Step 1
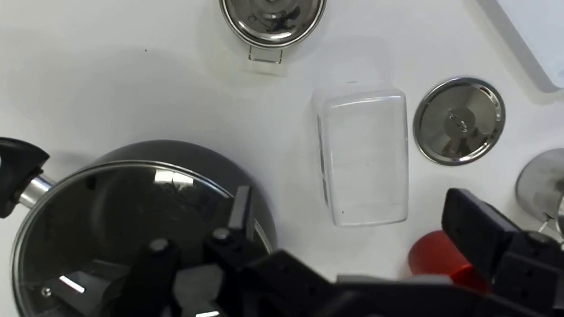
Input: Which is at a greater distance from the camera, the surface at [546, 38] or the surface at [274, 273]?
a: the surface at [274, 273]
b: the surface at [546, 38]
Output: b
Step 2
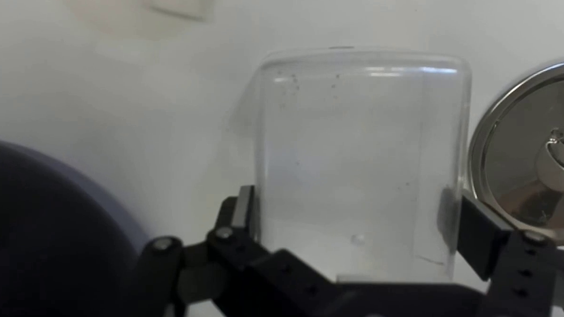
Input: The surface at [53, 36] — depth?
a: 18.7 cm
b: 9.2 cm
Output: a
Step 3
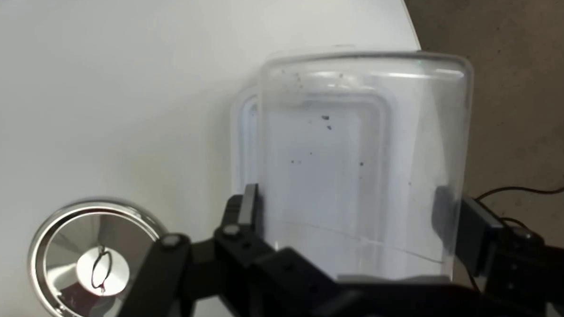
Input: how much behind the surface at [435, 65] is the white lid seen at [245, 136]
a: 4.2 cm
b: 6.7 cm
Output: a
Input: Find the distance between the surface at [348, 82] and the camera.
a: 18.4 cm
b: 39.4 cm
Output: a
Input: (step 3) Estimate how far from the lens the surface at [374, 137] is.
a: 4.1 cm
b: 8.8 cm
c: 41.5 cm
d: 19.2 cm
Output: d
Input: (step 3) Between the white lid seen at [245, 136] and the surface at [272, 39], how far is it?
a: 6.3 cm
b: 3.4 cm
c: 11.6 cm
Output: a
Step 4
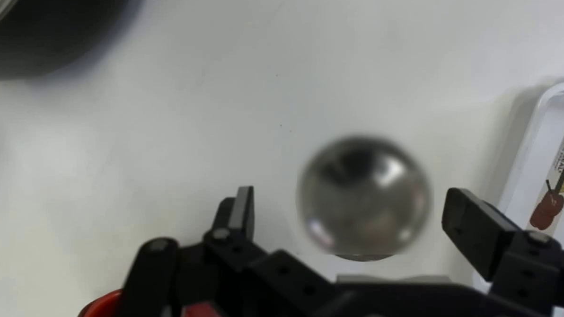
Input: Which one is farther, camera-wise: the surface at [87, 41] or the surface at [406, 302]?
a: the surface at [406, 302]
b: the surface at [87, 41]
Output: b
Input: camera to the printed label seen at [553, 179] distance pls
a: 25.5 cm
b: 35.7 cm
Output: a
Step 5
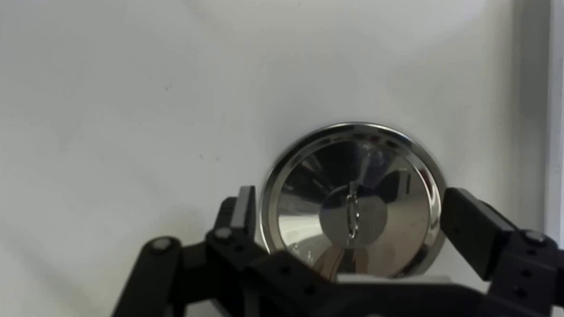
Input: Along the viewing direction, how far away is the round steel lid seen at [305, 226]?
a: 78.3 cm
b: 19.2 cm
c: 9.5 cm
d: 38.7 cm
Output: b
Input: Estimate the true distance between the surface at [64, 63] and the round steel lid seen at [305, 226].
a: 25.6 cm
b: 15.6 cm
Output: b
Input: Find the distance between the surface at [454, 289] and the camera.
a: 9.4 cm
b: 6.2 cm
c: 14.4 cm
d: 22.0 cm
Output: a
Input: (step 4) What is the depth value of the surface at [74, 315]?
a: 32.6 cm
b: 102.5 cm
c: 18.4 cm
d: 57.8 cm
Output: a
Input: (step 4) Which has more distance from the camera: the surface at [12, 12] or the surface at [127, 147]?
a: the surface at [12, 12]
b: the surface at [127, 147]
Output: b
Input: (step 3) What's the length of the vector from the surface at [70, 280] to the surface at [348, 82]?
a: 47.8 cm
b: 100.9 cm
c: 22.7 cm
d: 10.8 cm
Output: c
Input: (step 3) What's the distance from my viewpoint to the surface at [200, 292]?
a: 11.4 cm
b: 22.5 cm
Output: a
